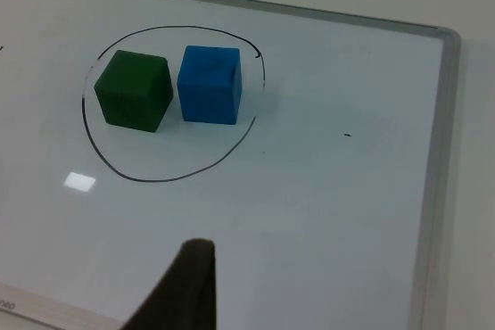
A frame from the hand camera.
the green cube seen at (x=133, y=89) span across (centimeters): 7.1
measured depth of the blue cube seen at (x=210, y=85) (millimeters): 453
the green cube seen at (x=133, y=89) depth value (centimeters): 45.8
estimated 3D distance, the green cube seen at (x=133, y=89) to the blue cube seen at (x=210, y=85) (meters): 0.065
